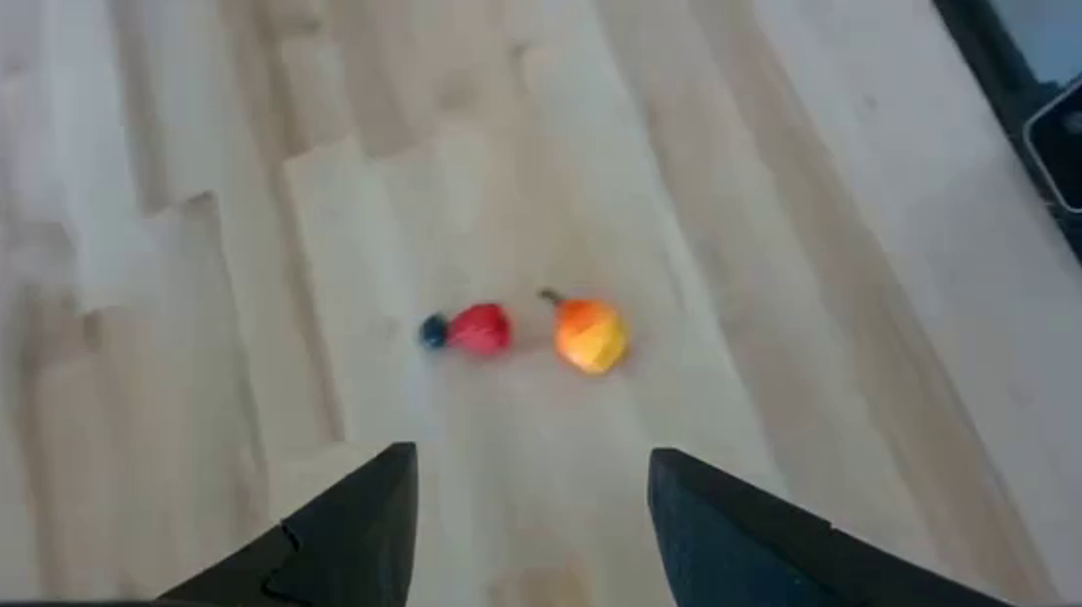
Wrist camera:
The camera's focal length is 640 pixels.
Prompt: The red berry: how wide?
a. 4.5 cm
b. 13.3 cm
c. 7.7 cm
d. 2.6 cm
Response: d. 2.6 cm

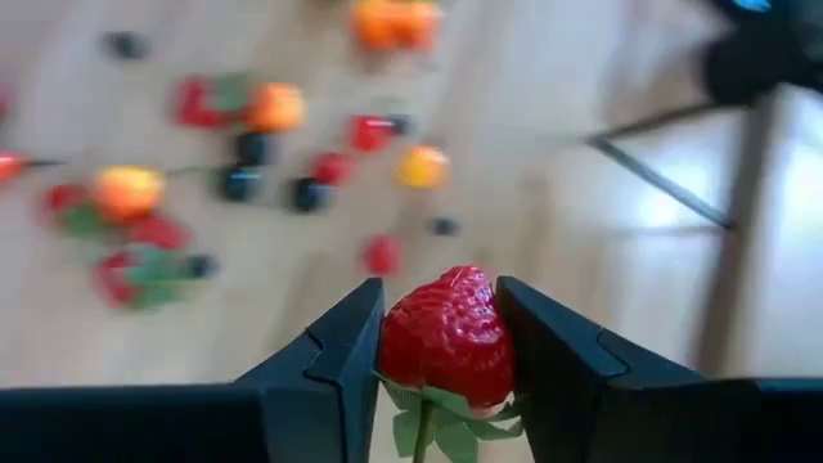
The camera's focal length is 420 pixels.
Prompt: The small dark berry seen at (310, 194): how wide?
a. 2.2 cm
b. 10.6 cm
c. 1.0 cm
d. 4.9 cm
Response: a. 2.2 cm

